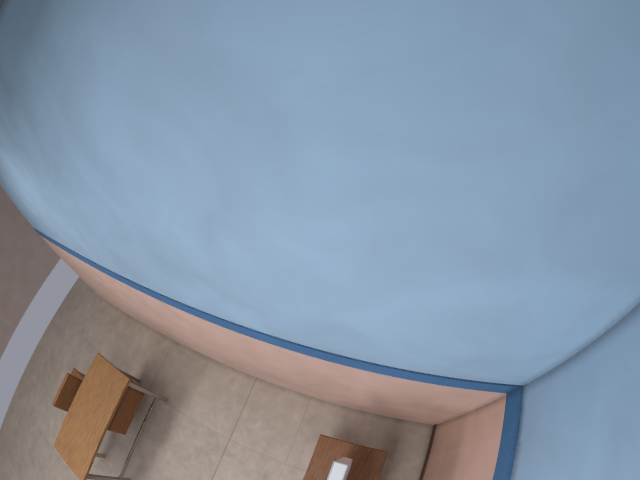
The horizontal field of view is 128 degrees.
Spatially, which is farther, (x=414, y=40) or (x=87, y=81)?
(x=87, y=81)

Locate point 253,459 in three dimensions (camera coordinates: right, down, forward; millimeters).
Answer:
(-624, 2058, 2074)

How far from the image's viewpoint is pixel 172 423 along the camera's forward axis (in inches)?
91.84

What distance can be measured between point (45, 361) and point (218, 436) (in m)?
3.598

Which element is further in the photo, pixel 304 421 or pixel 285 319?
pixel 304 421

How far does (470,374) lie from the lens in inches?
34.36

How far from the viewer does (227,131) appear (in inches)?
16.61

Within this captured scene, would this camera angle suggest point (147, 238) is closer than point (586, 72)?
No

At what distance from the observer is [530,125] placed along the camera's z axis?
0.255 m

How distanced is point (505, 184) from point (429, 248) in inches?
7.18

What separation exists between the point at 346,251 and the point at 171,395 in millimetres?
3135

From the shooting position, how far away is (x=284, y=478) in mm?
1932

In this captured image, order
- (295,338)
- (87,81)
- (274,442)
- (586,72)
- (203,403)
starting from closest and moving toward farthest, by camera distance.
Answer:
1. (586,72)
2. (87,81)
3. (295,338)
4. (274,442)
5. (203,403)

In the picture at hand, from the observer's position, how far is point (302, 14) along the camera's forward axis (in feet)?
0.829

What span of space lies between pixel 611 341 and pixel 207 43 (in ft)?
3.414

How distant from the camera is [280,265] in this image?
68.6 centimetres

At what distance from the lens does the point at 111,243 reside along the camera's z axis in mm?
1120

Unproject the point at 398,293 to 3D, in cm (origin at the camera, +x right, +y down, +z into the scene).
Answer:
(17.5, 11.9, 61.1)

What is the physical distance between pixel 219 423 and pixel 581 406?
291.2 cm

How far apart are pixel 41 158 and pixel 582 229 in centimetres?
170.4

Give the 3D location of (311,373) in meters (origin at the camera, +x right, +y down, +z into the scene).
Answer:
(-0.050, 0.788, 1.559)

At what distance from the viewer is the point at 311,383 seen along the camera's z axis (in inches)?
72.66

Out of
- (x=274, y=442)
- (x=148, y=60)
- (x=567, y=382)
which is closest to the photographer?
(x=148, y=60)
